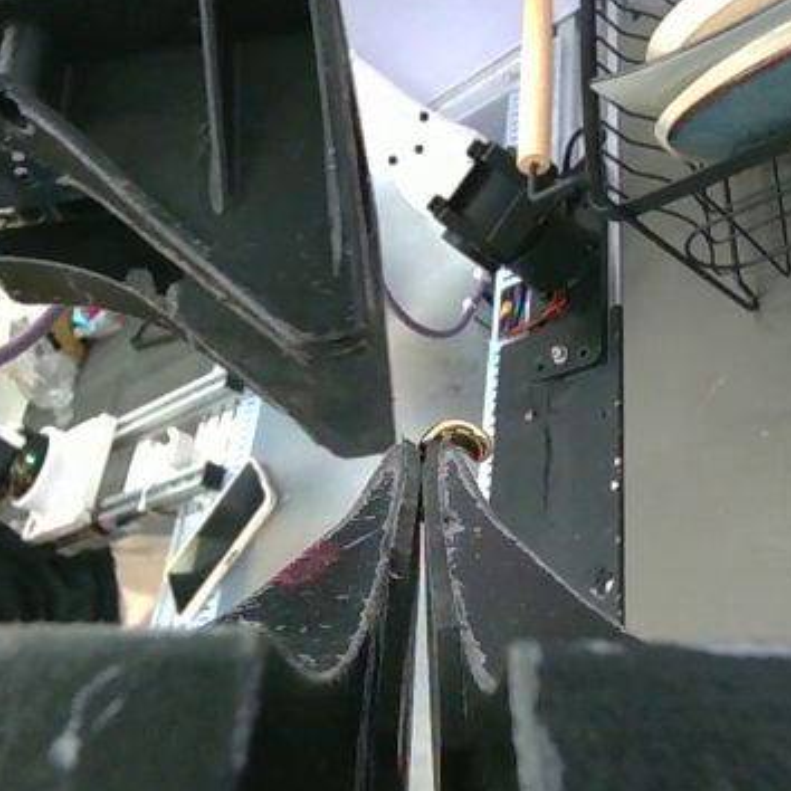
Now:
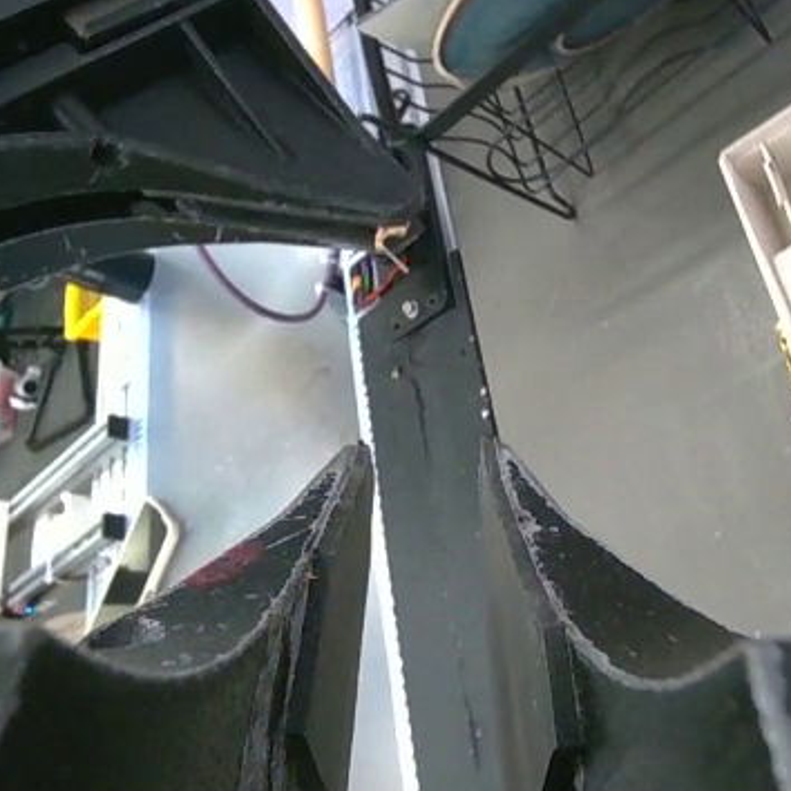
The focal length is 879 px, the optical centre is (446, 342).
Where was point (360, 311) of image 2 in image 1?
[505, 339]
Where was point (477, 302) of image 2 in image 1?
[629, 367]
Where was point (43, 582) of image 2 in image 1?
[135, 508]
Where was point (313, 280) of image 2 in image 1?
[463, 293]
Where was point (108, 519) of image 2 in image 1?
[209, 468]
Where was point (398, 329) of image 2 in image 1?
[542, 370]
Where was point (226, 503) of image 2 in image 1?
[327, 489]
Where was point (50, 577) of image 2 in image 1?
[142, 505]
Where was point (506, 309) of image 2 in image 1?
[659, 383]
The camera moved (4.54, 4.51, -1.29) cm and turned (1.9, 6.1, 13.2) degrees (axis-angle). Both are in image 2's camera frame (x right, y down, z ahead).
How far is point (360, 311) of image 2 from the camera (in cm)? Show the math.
Same point in image 1: (505, 339)
Lens distortion: small
Corrected for the turn = (505, 339) rotated by (-1.9, -6.1, -13.2) degrees = (413, 365)
Shift in y = 365 - 311 = 54 px
Pixels from centre = 365 - 342 = 23 px
Depth = (focal length * move down - pixels from centre * move ahead) / shift = (879 * 4.51 - 23 * (-1.29)) / 54 = (3964.29 - (-29.67)) / 54 = 3993.96 / 54 = 74.0 cm
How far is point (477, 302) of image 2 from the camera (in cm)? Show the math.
Same point in image 1: (629, 367)
Lens distortion: small
Corrected for the turn = (629, 367) rotated by (-1.9, -6.1, -13.2) degrees = (538, 364)
Shift in y = 364 - 302 = 62 px
Pixels from centre = 364 - 342 = 22 px
Depth = (focal length * move down - pixels from centre * move ahead) / shift = (879 * 4.51 - 22 * (-1.29)) / 62 = (3964.29 - (-28.38)) / 62 = 3992.67 / 62 = 64.4 cm
